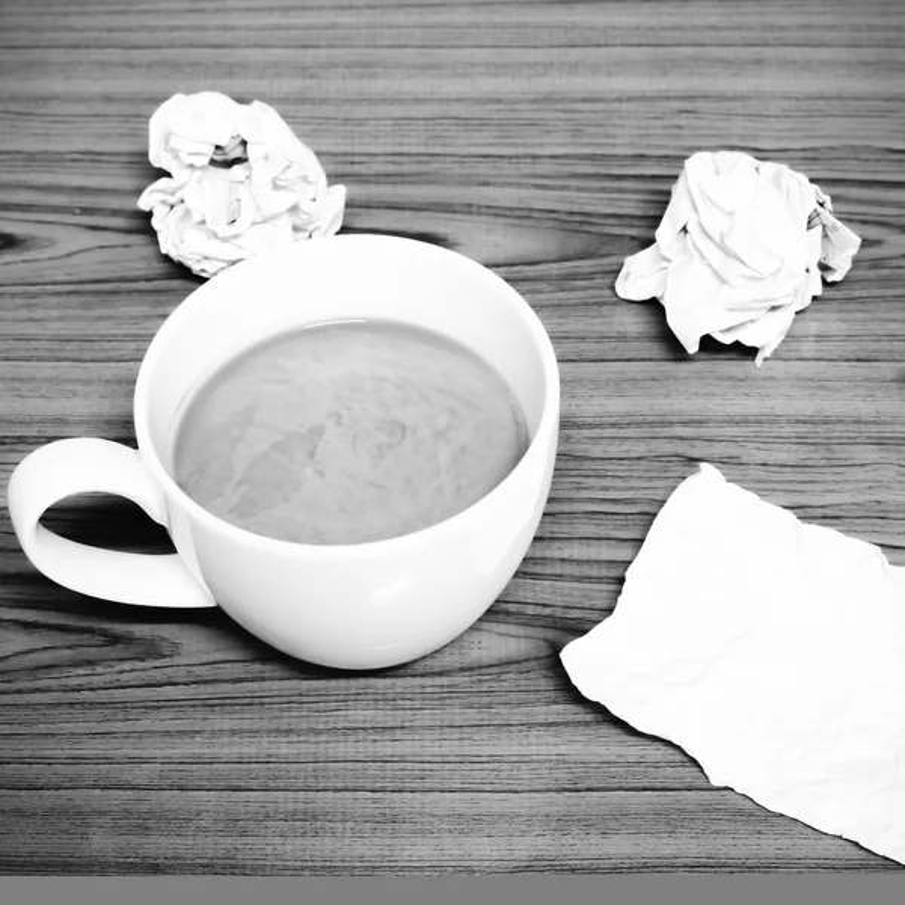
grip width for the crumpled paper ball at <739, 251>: 2.4 in
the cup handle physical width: 1.3 in
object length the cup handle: 1.9 in
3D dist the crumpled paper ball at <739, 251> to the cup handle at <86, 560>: 7.6 in
